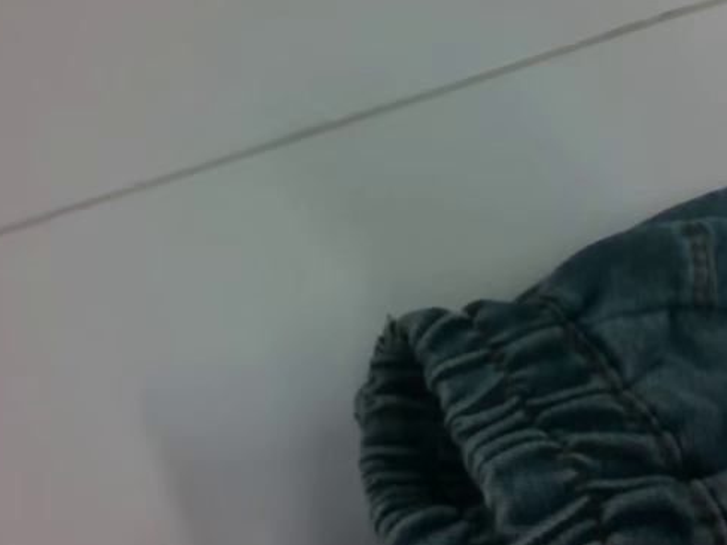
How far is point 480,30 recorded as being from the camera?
40.5cm

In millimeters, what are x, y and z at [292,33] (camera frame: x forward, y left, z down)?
(395, 31, -105)

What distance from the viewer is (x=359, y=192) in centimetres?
33.6

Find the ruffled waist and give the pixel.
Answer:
[458, 422]

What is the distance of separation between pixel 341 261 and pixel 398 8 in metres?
0.153

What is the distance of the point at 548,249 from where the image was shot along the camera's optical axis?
0.325 meters

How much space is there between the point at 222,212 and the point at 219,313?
0.046 metres

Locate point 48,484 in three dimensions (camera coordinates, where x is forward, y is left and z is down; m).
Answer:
(0.257, 0.090, 0.060)

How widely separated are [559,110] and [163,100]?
16.0 cm

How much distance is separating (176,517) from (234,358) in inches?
2.12

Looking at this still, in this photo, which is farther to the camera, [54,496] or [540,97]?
[540,97]

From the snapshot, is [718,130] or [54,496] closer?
[54,496]

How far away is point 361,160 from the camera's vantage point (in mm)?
347

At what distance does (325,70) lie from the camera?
38.0 cm

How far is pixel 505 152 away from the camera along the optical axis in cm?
35.4

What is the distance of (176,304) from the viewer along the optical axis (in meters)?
0.298

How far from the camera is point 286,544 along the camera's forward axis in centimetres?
24.9
